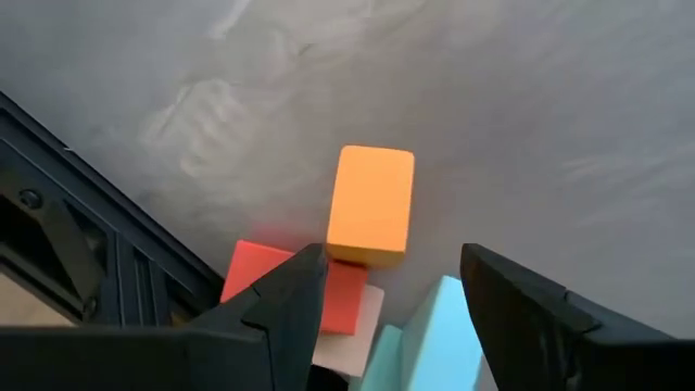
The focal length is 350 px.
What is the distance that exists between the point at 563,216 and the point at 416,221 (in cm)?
6.2

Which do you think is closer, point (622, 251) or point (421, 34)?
point (421, 34)

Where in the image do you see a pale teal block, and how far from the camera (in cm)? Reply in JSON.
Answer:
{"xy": [441, 332], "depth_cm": 15.1}

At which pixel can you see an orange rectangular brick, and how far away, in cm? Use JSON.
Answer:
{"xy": [370, 206], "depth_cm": 11.2}

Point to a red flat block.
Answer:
(344, 300)

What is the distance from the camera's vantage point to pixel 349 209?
112 mm

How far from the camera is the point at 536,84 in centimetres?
13.0

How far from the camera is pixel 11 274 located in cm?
16.4

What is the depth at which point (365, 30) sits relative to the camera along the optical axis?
12.9cm

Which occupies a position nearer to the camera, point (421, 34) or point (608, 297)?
point (421, 34)

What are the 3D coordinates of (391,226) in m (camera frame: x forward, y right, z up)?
(0.110, 0.013, -0.009)

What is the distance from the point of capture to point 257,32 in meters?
0.133

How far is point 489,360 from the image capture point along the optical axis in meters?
0.085

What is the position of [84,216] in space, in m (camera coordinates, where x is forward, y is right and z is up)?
(0.156, -0.119, -0.008)

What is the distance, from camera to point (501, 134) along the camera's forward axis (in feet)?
0.456

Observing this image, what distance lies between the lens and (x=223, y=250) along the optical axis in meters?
0.179

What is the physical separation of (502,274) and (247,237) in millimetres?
128

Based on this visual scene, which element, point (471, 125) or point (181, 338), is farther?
point (471, 125)

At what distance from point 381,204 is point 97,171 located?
144 mm

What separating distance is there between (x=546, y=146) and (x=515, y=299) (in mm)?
90
